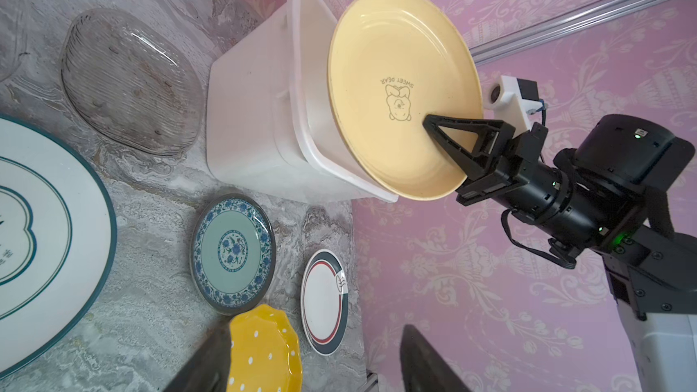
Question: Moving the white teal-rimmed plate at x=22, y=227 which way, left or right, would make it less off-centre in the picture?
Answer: right

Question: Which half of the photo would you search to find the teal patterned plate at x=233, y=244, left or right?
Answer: left

